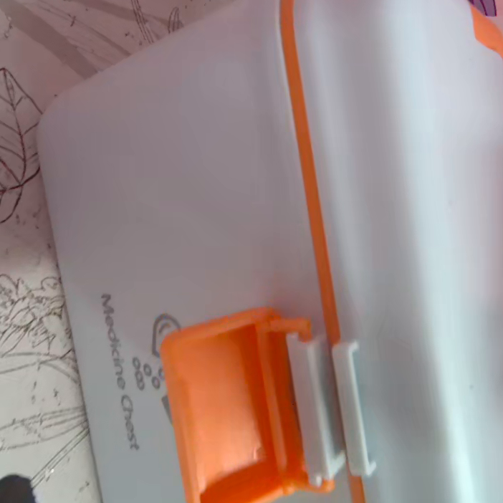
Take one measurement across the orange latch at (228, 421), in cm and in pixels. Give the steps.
Physical size ≈ 3.2 cm
Edges: (174, 430), (296, 410)
Size in the image = √((296 - 174)² + (430 - 410)²) = 124 px
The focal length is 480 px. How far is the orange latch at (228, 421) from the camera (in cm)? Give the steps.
Distance from the camera = focal length × physical size / size in the image = 480 × 3.2 / 124 = 12.4 cm
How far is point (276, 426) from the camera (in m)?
0.126
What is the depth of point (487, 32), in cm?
17.3
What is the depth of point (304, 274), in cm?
12.6
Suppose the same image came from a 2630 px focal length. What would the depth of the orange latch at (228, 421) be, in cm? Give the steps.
Distance from the camera = focal length × physical size / size in the image = 2630 × 3.2 / 124 = 67.9 cm
